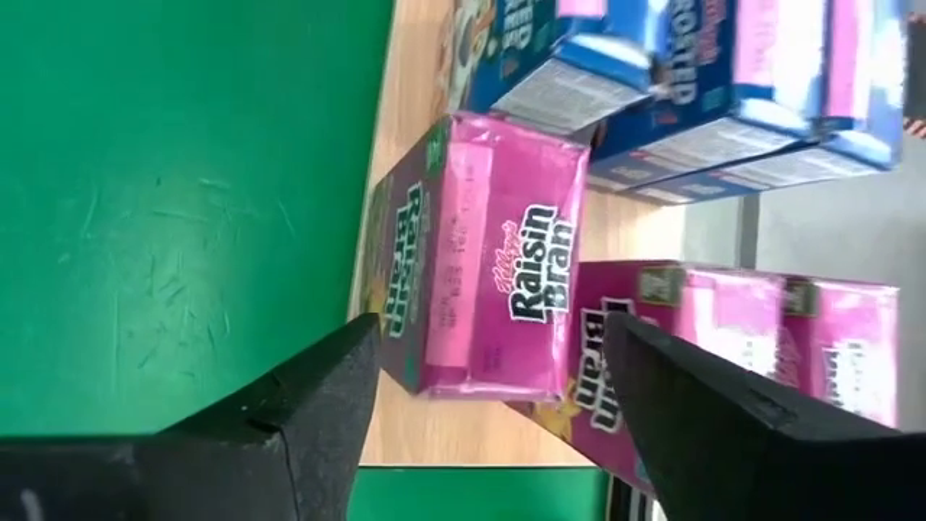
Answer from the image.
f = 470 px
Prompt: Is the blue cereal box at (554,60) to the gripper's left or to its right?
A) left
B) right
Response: B

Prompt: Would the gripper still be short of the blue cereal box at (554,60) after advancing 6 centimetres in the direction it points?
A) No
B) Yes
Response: A

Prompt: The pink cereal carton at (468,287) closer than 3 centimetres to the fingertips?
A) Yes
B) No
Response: A

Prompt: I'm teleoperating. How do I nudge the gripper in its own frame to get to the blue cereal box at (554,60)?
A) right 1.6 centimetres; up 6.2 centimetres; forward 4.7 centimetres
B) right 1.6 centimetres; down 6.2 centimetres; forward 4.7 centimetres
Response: A

